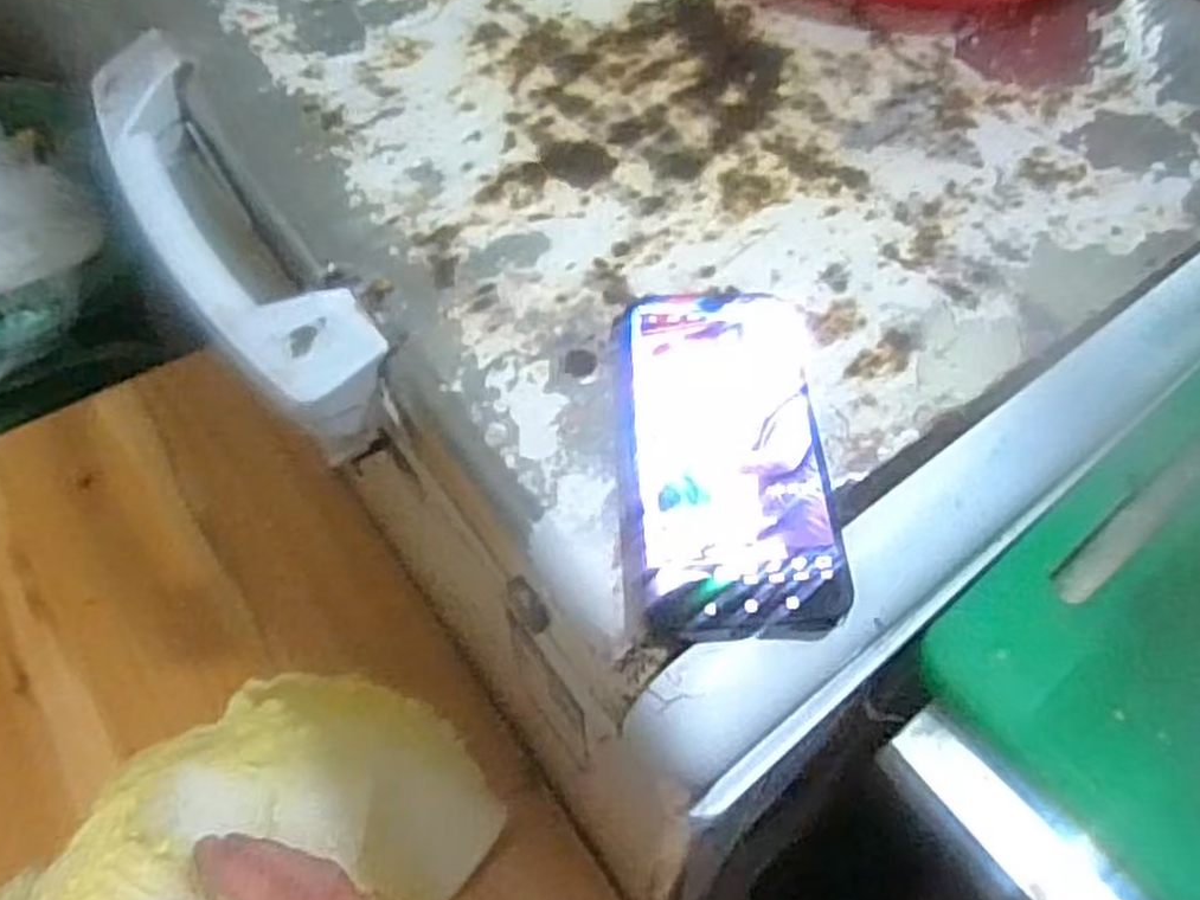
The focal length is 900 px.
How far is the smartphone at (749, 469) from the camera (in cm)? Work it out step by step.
Edge pixels: (716, 290), (742, 640)
Physical size across the view ~ 14.6 cm
Size in pixels = sqrt((742 - 716)**2 + (640 - 290)**2) = 351 px
Depth = focal length * physical size / size in pixels = 900 * 14.6 / 351 = 37.4 cm
